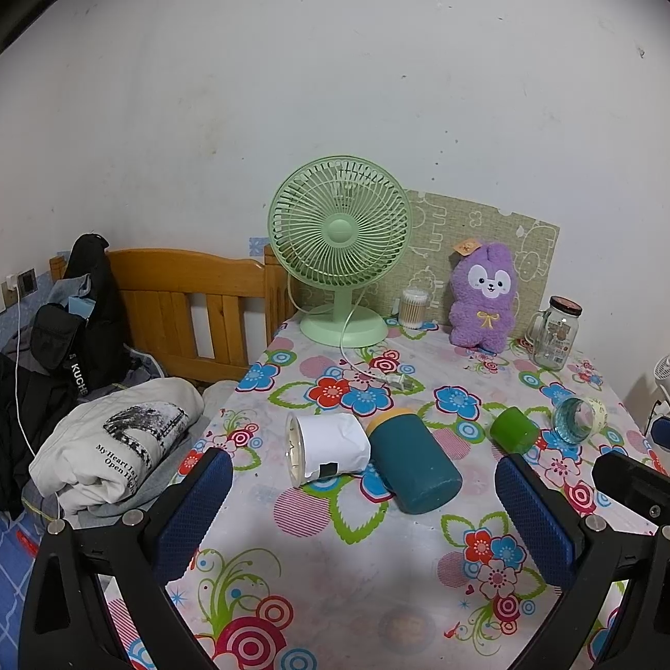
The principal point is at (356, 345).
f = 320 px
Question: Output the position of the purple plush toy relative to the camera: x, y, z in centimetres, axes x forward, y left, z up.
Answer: 57.5, -24.1, 12.1

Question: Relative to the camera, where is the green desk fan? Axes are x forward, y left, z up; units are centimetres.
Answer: 43.9, 2.9, 16.9

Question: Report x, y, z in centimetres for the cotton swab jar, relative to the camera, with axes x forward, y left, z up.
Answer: 65.6, -10.9, 10.7

